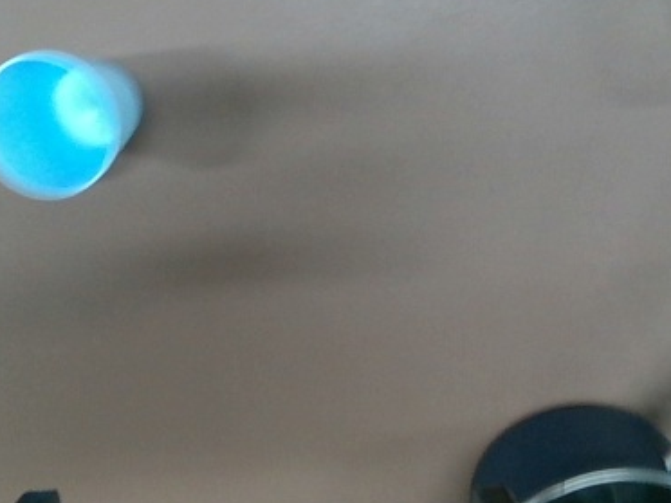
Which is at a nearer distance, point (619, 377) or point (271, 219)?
point (271, 219)

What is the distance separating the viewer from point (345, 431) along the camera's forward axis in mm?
520

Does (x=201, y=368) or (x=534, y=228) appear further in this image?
(x=201, y=368)

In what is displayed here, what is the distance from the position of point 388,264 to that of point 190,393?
17.6 cm

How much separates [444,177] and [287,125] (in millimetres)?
106

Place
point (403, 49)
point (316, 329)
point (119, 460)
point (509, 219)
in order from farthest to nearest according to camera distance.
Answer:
point (119, 460) > point (316, 329) > point (509, 219) > point (403, 49)

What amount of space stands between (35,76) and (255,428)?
0.943ft

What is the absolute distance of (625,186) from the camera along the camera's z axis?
45.2 cm

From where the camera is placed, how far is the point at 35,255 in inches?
18.81

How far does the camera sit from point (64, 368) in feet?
1.665

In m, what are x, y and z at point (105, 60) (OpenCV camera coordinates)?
(-0.145, -0.120, 0.433)

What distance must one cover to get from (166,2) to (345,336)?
0.249 m

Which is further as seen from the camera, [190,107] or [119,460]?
[119,460]

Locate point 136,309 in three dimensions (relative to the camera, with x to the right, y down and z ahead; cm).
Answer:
(-14.1, 4.1, 49.0)

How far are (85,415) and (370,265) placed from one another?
245 mm

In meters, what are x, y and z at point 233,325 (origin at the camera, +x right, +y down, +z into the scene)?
(-0.072, 0.052, 0.492)

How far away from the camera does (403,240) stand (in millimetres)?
468

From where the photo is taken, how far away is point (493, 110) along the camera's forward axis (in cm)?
43.8

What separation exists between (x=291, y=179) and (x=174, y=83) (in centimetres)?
9.6

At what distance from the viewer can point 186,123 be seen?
17.52 inches

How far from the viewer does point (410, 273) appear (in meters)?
0.476

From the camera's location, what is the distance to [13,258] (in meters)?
0.479

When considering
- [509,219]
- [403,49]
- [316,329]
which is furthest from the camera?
[316,329]
